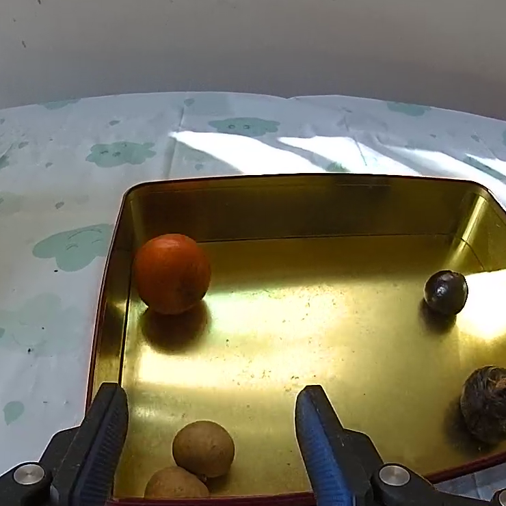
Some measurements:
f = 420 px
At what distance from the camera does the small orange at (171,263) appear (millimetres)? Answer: Roughly 219 millimetres.
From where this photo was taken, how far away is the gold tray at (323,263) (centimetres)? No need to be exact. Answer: Approximately 26 centimetres.
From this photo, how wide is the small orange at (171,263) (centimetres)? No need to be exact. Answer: About 4 centimetres.
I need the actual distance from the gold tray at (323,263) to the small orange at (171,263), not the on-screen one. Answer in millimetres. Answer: roughly 98 millimetres
